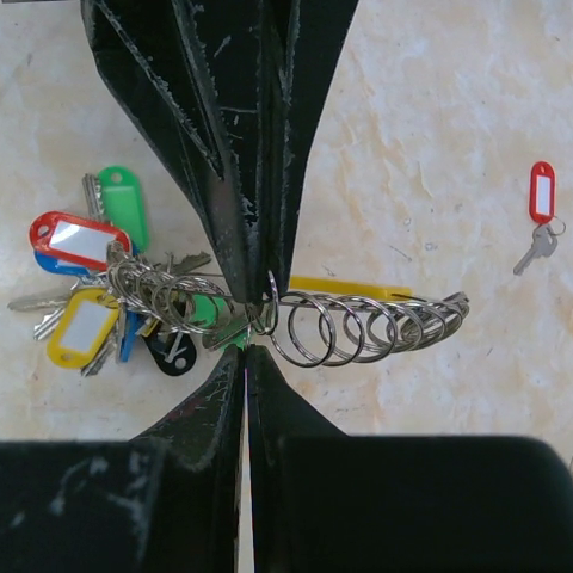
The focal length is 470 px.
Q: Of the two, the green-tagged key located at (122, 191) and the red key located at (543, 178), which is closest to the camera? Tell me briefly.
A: The green-tagged key is closer to the camera.
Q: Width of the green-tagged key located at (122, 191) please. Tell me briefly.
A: 20 millimetres, roughly.
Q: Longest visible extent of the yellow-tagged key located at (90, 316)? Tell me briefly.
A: About 41 millimetres, I think.
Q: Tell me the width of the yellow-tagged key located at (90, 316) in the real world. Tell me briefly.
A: It's about 21 millimetres across.
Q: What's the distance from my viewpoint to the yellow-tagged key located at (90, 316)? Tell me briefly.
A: About 217 millimetres.
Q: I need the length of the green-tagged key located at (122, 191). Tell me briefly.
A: Estimated 37 millimetres.
